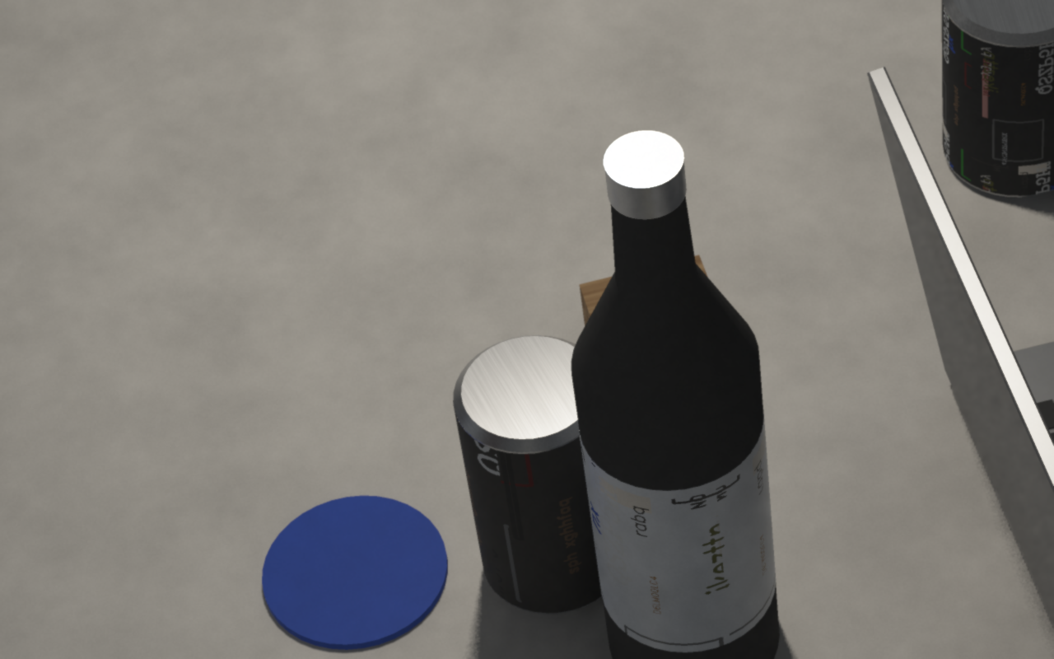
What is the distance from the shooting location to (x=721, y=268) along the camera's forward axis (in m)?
1.573

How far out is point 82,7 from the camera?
1.750m

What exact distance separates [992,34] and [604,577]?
0.336m

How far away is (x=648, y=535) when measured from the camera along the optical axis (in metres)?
1.317

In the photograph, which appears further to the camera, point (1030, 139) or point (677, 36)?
point (677, 36)

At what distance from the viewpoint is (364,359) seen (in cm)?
155.8

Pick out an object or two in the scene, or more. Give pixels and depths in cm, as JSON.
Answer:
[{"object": "bottle", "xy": [673, 433], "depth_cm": 126.5}, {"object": "coaster", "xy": [355, 572], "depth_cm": 146.6}]

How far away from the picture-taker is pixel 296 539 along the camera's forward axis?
148.2 centimetres

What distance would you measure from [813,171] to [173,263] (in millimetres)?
324

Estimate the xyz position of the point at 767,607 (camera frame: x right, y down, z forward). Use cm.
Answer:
(10.3, 12.0, 138.3)

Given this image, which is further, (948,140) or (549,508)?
(948,140)

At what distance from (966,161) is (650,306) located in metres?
0.383

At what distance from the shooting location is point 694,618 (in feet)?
4.446

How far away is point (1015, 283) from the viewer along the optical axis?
5.077ft

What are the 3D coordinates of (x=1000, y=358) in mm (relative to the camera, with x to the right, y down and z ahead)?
(183, 11, 1238)

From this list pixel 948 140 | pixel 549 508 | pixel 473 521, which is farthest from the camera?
pixel 948 140

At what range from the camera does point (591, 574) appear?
1.426 meters

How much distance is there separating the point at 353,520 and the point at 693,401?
27.5 cm
